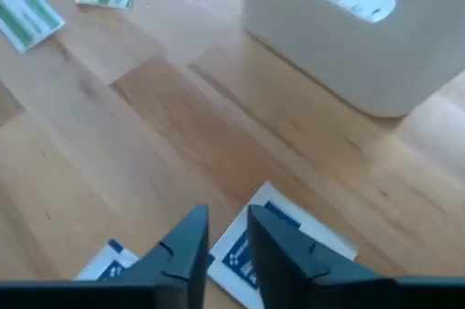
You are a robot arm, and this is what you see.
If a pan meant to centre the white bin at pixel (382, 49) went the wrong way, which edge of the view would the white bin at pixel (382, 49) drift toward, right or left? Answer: right
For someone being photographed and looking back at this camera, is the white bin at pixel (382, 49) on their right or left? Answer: left
